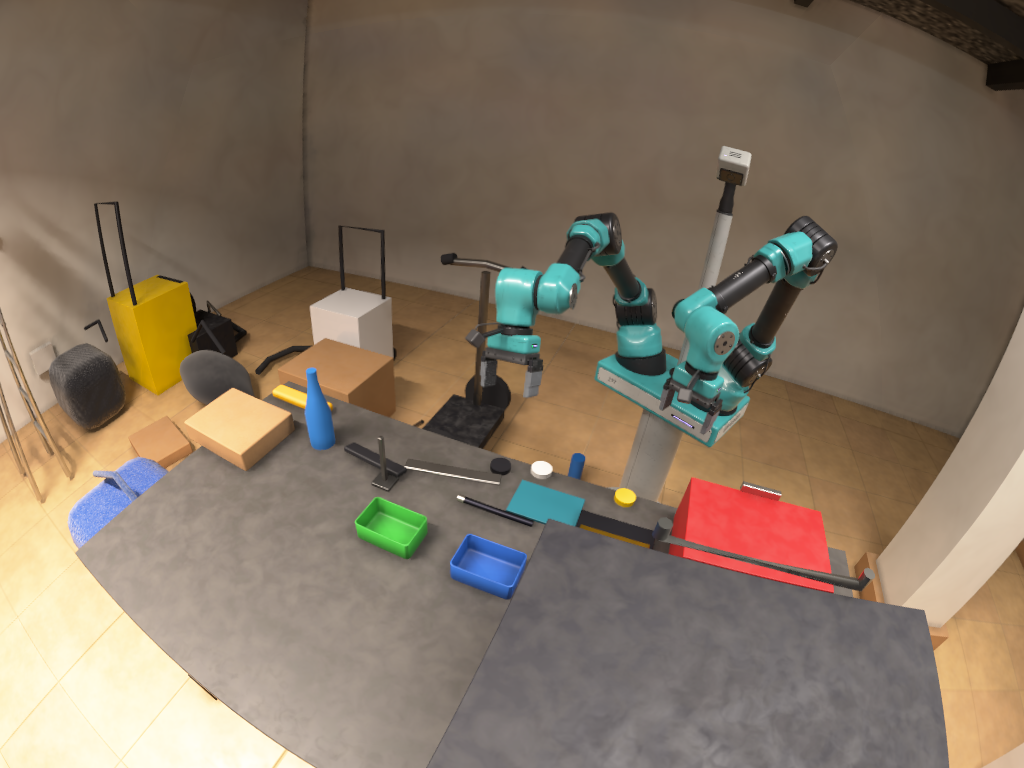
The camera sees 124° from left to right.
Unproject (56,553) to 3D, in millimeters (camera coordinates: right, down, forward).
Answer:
(-2120, 789, 1355)

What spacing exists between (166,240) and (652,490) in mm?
3714

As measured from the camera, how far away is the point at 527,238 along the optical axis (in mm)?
3631

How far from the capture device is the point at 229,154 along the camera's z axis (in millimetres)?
3121

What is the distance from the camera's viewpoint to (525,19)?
2.748 metres

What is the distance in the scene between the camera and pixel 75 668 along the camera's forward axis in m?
0.987

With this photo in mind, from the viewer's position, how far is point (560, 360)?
3.280 meters

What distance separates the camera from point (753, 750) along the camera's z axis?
381 mm

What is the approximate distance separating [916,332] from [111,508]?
502.8cm

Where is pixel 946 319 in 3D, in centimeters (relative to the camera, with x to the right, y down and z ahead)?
(341.9, -50.8, 256.7)

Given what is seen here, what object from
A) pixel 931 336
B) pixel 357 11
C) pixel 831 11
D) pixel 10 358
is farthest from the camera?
pixel 357 11

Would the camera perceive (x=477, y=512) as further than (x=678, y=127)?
No

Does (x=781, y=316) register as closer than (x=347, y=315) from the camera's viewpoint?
Yes

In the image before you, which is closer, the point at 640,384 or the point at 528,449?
the point at 640,384

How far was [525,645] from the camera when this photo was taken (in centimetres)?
51.1

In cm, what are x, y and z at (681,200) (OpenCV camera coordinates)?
(121.6, -131.7, 305.9)

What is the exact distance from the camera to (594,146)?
10.141ft

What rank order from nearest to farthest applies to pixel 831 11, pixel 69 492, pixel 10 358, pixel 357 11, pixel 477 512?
pixel 477 512 < pixel 10 358 < pixel 69 492 < pixel 831 11 < pixel 357 11

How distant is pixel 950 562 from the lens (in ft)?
3.845

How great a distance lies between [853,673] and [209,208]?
441.0cm

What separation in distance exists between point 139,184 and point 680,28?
12.994 feet

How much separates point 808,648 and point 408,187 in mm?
4080

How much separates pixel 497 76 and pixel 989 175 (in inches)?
152.58
